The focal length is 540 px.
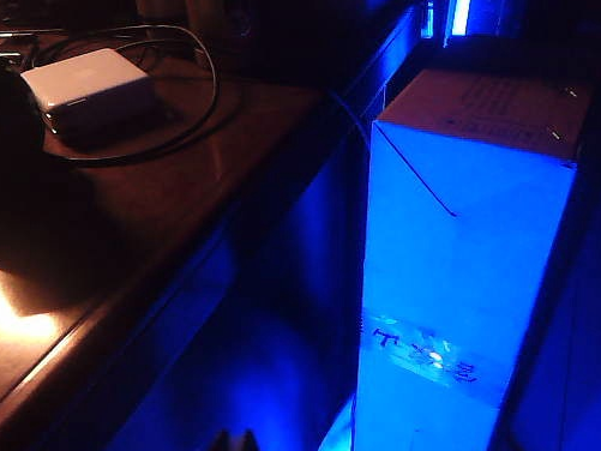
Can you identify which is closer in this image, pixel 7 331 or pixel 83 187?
pixel 7 331

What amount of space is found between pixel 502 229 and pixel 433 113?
8.2 centimetres

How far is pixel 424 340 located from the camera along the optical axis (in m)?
0.416

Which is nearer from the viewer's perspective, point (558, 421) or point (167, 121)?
point (167, 121)

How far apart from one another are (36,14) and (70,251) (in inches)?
18.22

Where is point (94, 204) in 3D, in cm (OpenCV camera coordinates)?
(-12.5, -1.3, 32.8)

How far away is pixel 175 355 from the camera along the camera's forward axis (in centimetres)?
29.9

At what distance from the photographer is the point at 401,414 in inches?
18.70

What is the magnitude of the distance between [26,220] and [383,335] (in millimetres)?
269

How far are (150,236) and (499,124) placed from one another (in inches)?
8.36

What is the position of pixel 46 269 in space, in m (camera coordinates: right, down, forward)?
(-0.132, 0.023, 0.281)

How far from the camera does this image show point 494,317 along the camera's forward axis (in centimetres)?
37.3

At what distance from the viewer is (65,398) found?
0.228 metres

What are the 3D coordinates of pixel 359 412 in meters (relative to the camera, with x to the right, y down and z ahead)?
(0.054, 0.171, 0.503)

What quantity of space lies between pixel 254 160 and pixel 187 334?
4.87 inches

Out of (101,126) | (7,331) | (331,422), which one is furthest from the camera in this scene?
(331,422)

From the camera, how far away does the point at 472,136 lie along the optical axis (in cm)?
31.7

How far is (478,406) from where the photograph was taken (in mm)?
426

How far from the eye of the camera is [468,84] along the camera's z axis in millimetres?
371

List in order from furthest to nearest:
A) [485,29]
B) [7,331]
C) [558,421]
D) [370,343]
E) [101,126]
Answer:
[558,421] > [485,29] > [370,343] > [101,126] > [7,331]

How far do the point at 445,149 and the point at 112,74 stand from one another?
256 mm

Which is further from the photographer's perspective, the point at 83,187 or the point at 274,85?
the point at 274,85

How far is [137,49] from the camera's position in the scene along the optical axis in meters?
0.542
